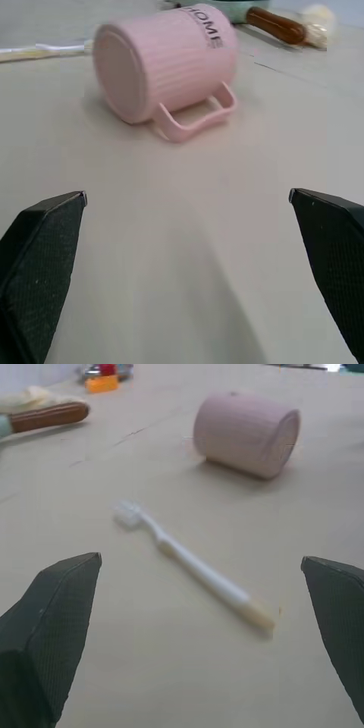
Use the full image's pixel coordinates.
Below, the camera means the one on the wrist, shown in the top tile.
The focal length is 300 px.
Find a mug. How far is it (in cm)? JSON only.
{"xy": [162, 69], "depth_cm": 20.9}
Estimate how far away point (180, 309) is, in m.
0.135
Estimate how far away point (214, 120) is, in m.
0.248
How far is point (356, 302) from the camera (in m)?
0.067
